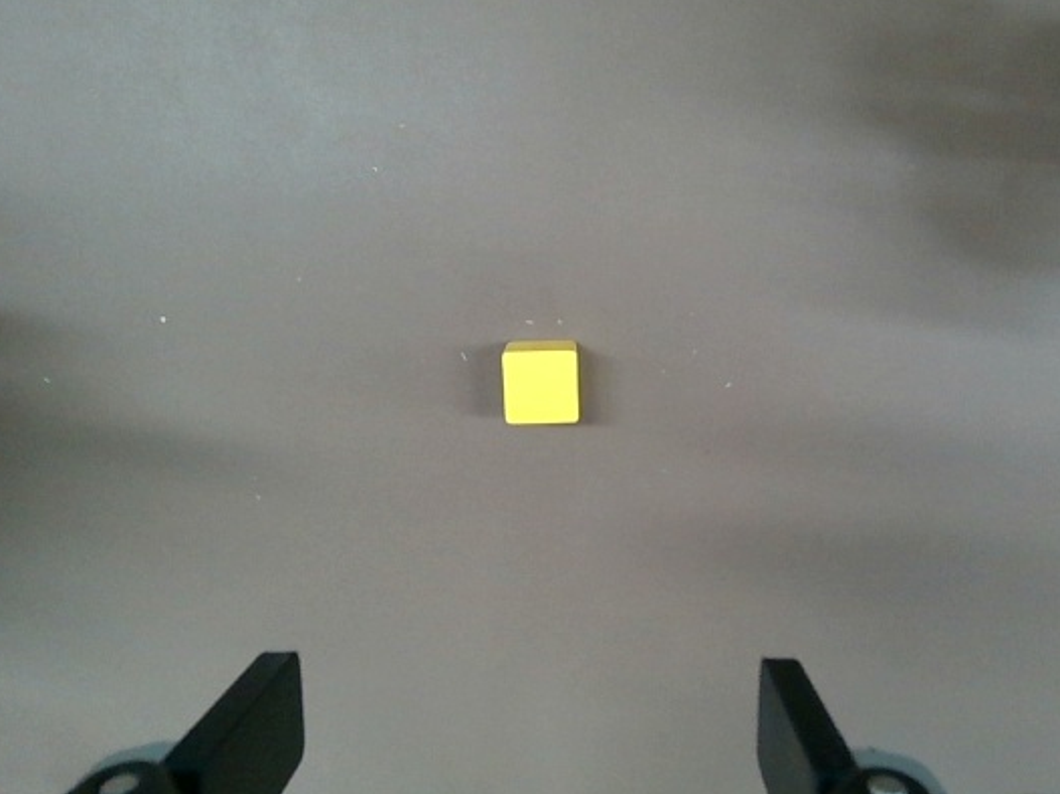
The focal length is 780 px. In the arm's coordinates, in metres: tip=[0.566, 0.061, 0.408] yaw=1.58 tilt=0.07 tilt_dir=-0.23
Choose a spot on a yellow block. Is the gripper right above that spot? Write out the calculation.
Yellow block: at (541, 385)
Spot straight below the gripper: (576, 384)
Gap right in the image: about -0.024 m
Gap up in the image: about -0.001 m
Image right, in the arm's axes = (cos(yaw), sin(yaw)) = (cos(1.58), sin(1.58)) = (-0.009, 1.000)
Image up, in the arm's axes = (-sin(yaw), cos(yaw)) = (-1.000, -0.009)
Move = gap right * image right + gap up * image up = -0.024 * (-0.009, 1.000) + (-0.001) * (-1.000, -0.009) = (0.001, -0.024) m
New position = tip + move = (0.566, 0.061) + (0.001, -0.024) = (0.567, 0.037) m
Distance to move = sqrt(0.001^2 + (-0.024)^2) = 0.024 m
Lined up (within 0.02 m)? 0.024 >= 0.02, so no
